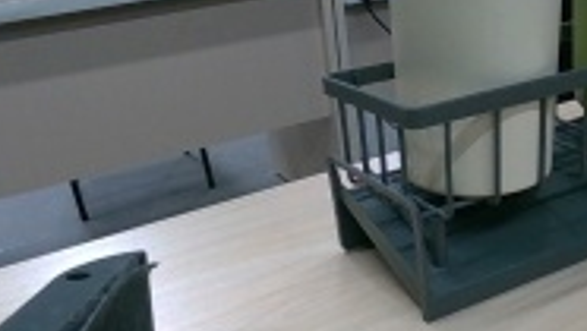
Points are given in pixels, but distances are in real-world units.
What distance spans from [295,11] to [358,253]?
4.474 ft

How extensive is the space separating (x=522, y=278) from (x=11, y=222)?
2243 millimetres

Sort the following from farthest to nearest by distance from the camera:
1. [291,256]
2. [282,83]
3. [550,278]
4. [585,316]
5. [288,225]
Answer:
[282,83] → [288,225] → [291,256] → [550,278] → [585,316]

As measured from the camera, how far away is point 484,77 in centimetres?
30.5

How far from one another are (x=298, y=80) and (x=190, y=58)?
27.8cm

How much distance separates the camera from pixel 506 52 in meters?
0.301

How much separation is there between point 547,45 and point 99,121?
1.368 metres

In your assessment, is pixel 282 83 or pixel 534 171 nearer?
pixel 534 171

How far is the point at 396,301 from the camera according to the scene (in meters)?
0.341

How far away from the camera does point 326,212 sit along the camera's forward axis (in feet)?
1.509

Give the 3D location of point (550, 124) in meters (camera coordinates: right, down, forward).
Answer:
(0.124, -0.020, 0.322)

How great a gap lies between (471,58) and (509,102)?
0.026 m

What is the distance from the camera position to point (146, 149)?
5.333 feet

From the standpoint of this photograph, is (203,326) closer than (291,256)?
Yes

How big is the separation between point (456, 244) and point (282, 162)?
6.398 feet

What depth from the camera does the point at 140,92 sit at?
1585 mm

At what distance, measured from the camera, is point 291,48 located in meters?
1.719

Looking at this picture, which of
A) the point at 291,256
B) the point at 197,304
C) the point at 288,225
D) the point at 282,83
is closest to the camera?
the point at 197,304

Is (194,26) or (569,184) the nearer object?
(569,184)

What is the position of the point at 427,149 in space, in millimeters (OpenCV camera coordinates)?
(64, -7, 323)

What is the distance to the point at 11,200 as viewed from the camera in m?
2.514

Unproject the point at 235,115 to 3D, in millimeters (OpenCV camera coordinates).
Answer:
(-135, -118, 1695)

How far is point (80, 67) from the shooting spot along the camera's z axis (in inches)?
60.09
